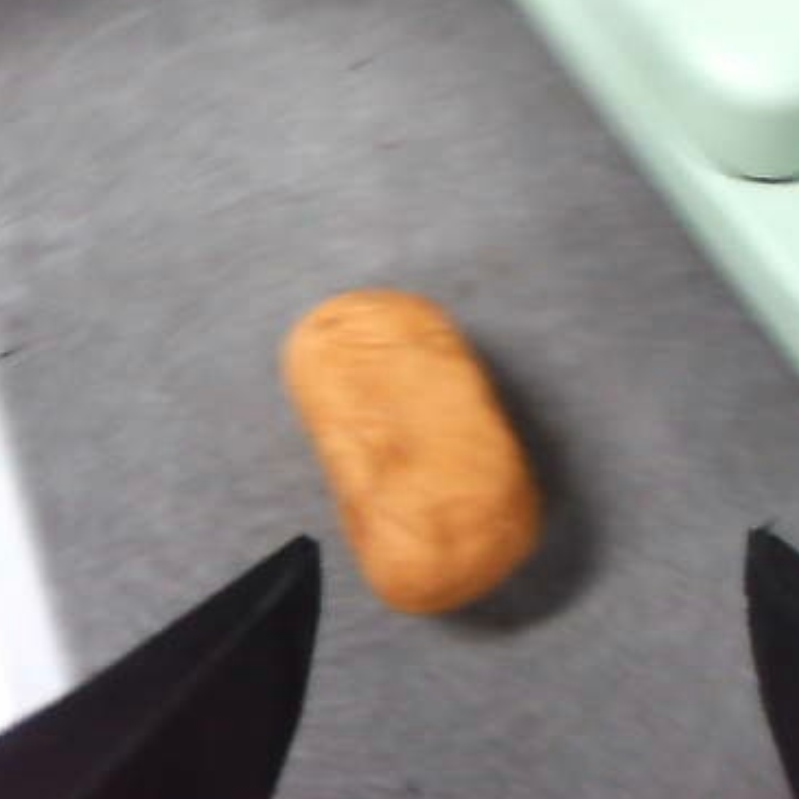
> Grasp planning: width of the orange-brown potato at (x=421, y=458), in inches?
1.7in
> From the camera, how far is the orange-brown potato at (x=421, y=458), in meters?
0.234m
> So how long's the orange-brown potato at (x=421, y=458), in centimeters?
8.6cm
